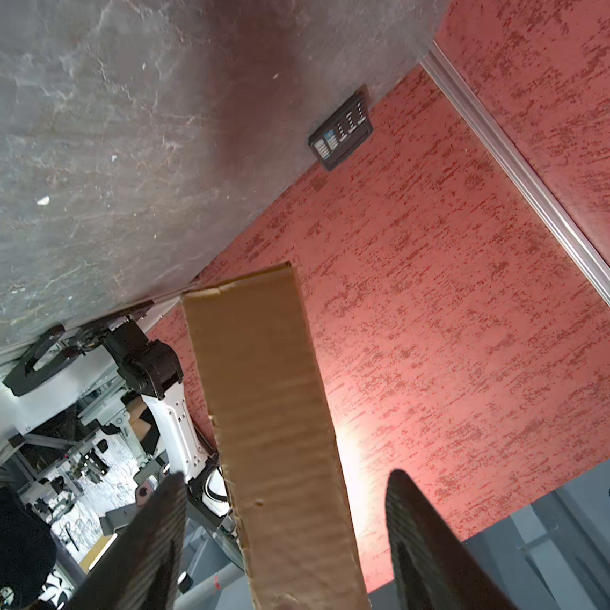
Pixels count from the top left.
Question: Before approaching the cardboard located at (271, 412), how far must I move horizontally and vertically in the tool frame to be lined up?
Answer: Left: 0.5 centimetres; down: 3.1 centimetres.

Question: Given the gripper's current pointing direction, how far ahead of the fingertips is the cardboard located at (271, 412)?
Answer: About 5.9 centimetres.

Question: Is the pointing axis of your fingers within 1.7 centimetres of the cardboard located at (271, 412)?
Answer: Nope.

